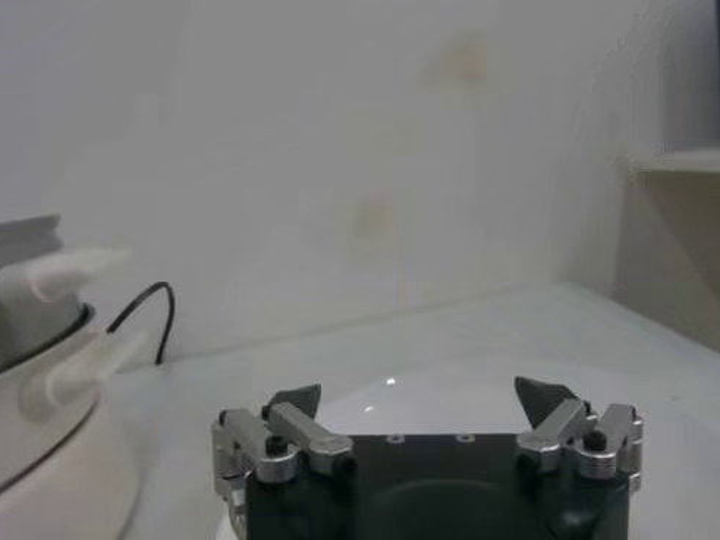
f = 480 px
Q1. Tell me which of point (75, 125) and the bare white plate @ (687, 440) is more distant from the lens.
A1. Point (75, 125)

Q2. how far away is point (207, 169) from the camera in this shot
Answer in centimetres. Don't use digits.
A2. Sixty-two centimetres

Q3. I'd like the distance from the camera to point (269, 260). Answer in centimetres. Don't use digits.
A3. Sixty-five centimetres

Q4. depth from camera for point (651, 461)
Answer in centimetres. Don't use digits.
A4. Twenty-nine centimetres

